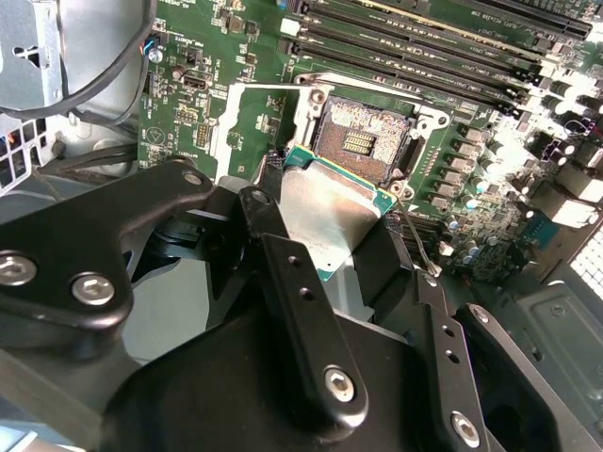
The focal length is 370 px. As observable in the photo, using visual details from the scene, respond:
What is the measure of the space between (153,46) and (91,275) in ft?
0.632

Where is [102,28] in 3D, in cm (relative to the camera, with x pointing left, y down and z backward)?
(12.0, -11.9, -22.3)

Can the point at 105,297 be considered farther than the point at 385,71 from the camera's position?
No

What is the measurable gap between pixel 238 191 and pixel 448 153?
0.183 metres

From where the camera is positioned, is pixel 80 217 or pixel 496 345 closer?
pixel 80 217

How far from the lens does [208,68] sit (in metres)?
0.223

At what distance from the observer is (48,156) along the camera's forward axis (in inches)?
10.16

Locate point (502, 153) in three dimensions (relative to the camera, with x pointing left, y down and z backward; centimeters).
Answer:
(-13.5, -4.8, -24.8)

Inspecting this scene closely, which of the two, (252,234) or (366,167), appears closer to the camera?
(252,234)

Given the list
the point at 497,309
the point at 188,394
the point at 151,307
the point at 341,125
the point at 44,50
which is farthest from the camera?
the point at 497,309

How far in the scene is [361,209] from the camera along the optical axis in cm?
14.2

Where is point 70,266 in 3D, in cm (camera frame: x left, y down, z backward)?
(4.1, 0.7, -6.6)

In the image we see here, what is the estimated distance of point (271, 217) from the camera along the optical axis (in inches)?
4.30

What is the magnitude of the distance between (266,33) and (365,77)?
0.208 feet

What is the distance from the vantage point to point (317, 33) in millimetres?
209

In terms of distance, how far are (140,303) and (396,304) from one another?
0.152 meters

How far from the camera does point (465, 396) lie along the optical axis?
0.076 m

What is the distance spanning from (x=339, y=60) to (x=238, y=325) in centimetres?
18.7

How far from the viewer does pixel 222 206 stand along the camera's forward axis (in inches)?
4.47

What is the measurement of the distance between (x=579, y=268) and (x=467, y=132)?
0.397ft

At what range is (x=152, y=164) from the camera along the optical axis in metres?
0.258

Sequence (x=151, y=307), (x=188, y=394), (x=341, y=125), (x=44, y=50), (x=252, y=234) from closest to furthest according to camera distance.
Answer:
(x=188, y=394) → (x=252, y=234) → (x=44, y=50) → (x=151, y=307) → (x=341, y=125)

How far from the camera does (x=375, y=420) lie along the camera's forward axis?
6.9 cm
